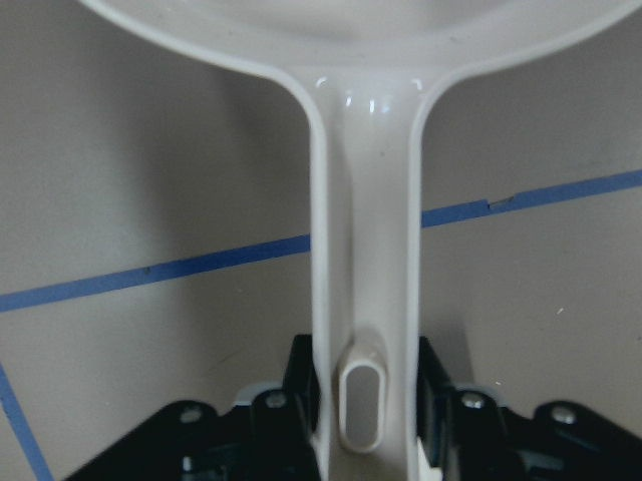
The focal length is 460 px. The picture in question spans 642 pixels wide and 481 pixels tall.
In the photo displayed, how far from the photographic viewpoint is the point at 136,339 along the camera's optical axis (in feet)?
0.854

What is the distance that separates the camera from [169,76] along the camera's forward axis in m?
0.226

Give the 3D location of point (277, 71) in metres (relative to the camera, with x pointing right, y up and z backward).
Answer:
(-0.015, 0.052, -0.144)

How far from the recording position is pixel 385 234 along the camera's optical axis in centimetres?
14.3

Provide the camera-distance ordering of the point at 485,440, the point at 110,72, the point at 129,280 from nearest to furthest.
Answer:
the point at 485,440 < the point at 110,72 < the point at 129,280

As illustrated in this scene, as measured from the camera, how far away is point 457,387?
0.107m

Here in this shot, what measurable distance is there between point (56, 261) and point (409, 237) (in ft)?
0.647

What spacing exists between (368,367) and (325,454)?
2.8 centimetres

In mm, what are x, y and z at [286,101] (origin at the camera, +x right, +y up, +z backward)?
(-20, 70, -235)

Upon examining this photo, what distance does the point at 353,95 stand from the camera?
0.480 feet

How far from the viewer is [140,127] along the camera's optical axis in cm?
23.1

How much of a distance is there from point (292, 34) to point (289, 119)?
8.0 cm

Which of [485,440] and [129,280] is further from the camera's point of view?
[129,280]

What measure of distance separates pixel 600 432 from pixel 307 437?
0.193 feet

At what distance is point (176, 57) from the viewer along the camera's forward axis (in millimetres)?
224

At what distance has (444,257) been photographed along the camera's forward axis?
0.874 feet

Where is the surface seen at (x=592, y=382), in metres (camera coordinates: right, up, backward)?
(0.172, -0.092, -0.298)

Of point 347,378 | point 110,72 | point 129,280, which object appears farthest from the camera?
point 129,280

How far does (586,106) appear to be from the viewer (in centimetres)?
25.3

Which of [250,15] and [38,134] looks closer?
[250,15]

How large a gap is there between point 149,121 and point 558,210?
228 mm

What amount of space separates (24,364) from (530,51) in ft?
0.944

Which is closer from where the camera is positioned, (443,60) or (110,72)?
(443,60)
